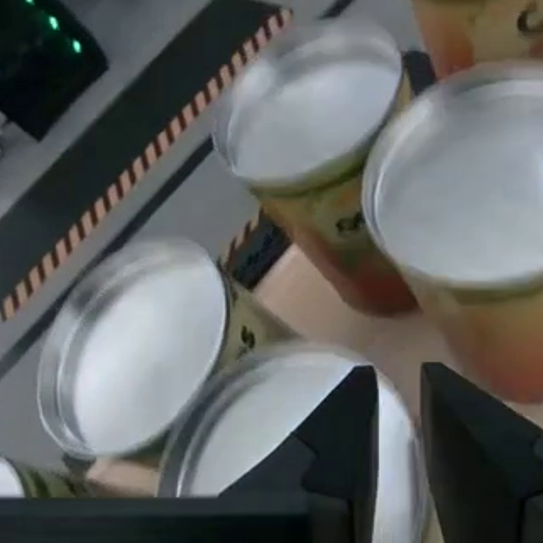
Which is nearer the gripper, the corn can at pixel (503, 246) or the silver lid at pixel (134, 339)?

The answer is the corn can.

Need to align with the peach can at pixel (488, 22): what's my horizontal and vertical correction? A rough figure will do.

I'd say 4 cm to the right and 8 cm up.

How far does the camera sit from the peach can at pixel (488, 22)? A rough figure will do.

Maybe 19 cm.

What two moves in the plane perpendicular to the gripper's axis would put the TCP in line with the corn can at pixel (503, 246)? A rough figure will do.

The sideways and vertical offset from the gripper's axis to the corn can at pixel (503, 246) is 3 cm to the right and 2 cm up.

